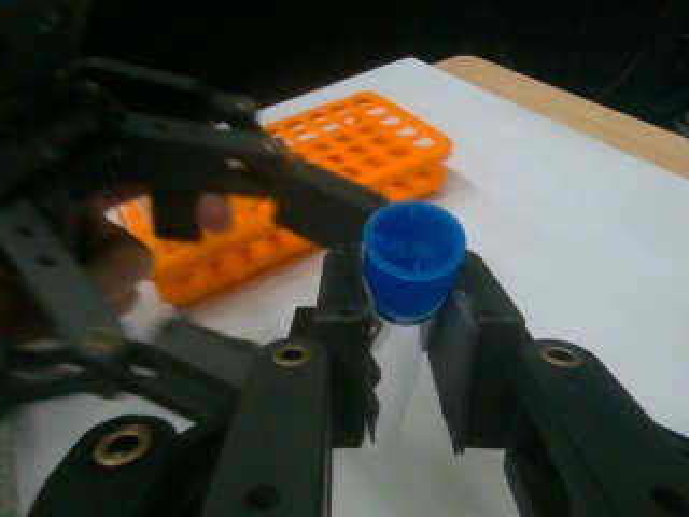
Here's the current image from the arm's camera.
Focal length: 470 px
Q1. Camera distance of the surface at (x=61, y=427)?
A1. 10 inches

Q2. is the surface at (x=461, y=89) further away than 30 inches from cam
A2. no

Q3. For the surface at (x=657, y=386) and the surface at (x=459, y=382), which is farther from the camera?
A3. the surface at (x=657, y=386)

